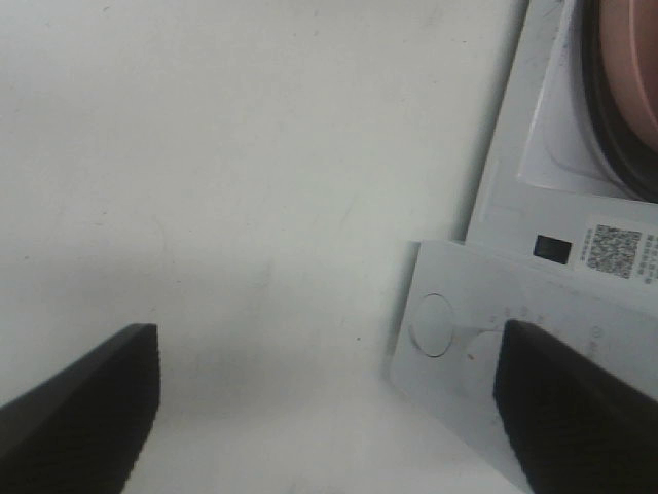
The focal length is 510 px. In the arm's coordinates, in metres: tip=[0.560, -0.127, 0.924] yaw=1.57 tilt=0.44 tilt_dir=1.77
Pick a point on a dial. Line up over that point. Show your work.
Dial: pixel (436, 324)
Where the gripper would land: (185, 204)
Offset right in the picture ≈ 0.128 m
Offset up in the picture ≈ -0.071 m
Picture right, in the arm's axes = (cos(yaw), sin(yaw)) = (cos(1.57), sin(1.57)) = (0.001, 1.000)
Picture up, in the arm's axes = (-sin(yaw), cos(yaw)) = (-1.000, 0.001)
Move = offset right × picture right + offset up × picture up = 0.128 × (0.001, 1.000) + (-0.071) × (-1.000, 0.001) = (0.071, 0.128) m
Goal = tip + move = (0.560, -0.127) + (0.071, 0.128) = (0.631, 0.001) m
Length of the move = √(0.071² + 0.128²) = 0.146 m
Lined up already (within 0.02 m)? 0.146 ≥ 0.02, so no
